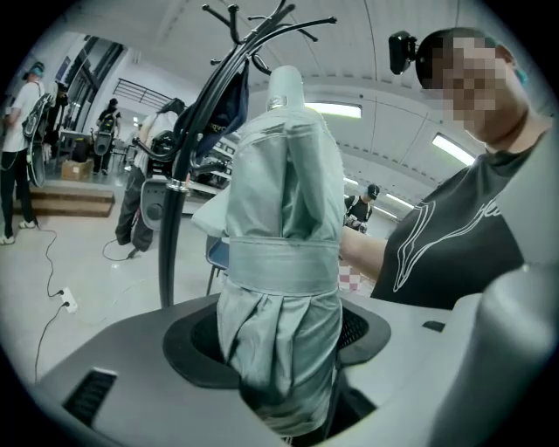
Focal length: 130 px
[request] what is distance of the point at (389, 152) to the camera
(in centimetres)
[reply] 208.9
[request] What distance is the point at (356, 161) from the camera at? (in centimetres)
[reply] 324.4
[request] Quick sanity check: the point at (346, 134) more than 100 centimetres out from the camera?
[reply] Yes
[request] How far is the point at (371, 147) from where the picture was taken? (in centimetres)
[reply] 229.9
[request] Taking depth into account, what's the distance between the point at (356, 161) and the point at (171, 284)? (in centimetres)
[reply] 434.9
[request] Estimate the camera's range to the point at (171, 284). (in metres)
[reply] 0.326
